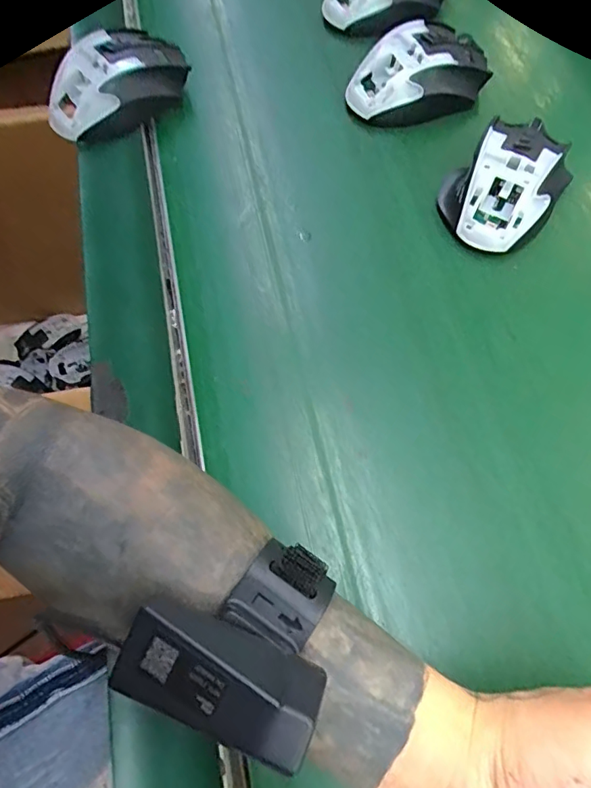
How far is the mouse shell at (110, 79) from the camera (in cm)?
39.7
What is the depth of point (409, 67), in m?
0.385
